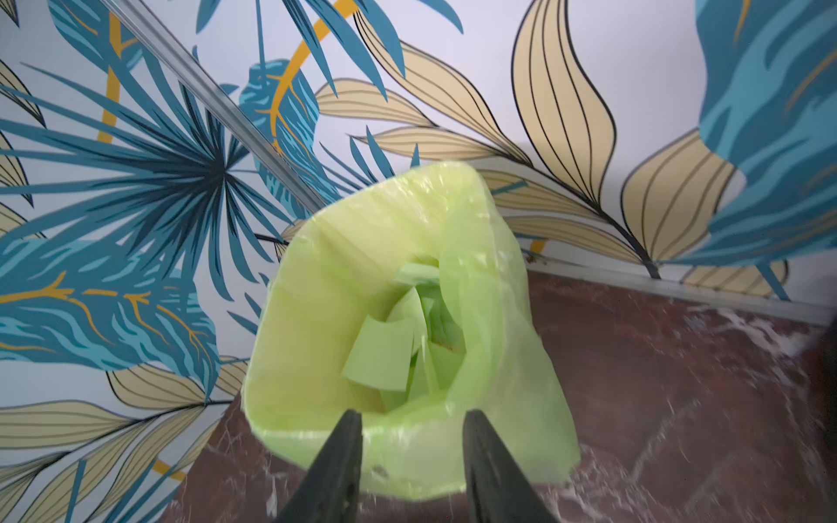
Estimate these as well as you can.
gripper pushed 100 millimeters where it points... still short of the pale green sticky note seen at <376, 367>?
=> yes
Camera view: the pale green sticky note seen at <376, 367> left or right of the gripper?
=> left
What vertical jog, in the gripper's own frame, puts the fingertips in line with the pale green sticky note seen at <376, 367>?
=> down by 158 millimeters
